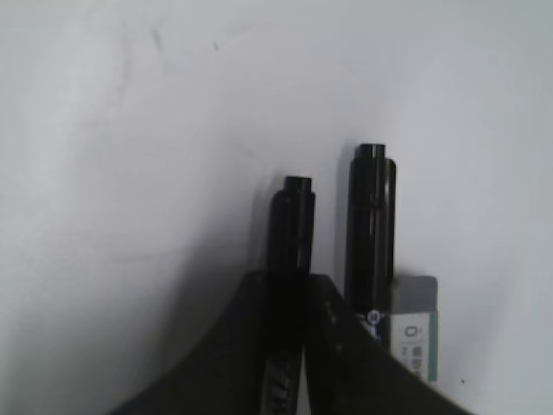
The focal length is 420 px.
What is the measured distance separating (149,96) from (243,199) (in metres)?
0.036

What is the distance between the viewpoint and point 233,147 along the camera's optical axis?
11.6 centimetres

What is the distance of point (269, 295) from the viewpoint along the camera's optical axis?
0.109 meters

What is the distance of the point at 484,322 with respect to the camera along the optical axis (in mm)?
139

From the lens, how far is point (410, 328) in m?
0.123

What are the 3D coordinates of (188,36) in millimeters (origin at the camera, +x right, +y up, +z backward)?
(-23, 40, -111)

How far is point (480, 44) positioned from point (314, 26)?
54mm

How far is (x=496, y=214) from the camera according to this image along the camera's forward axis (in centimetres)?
13.8

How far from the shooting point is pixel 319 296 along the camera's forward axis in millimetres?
102

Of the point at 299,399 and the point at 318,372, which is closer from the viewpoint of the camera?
the point at 318,372

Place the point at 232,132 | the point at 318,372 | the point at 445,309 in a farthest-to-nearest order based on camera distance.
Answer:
1. the point at 445,309
2. the point at 232,132
3. the point at 318,372

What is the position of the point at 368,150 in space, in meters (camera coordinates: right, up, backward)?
(0.026, 0.012, -0.120)

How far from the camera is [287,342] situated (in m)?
0.110

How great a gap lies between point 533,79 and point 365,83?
58 millimetres

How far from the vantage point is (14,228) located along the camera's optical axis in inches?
4.12

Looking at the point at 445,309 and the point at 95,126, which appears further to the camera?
the point at 445,309

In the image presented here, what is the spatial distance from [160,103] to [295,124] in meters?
0.037

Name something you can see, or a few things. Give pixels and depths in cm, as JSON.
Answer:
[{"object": "grey eraser", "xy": [415, 328], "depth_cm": 12.3}]
